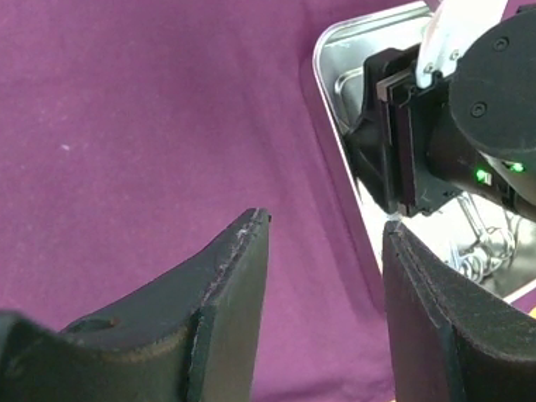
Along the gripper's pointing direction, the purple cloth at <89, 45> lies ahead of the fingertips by 18.7 centimetres.
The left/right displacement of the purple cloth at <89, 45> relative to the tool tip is 15.1 centimetres left.
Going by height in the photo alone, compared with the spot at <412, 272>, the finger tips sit higher.
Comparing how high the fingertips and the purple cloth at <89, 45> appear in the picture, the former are lower.
